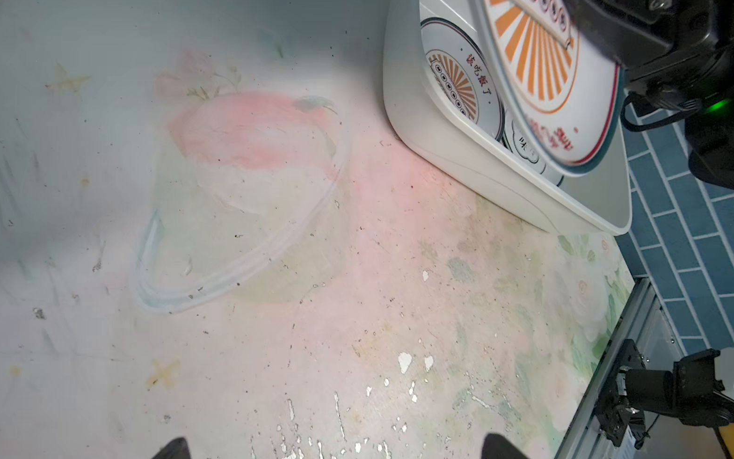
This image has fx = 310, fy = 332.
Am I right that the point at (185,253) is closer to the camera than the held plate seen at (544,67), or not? No.
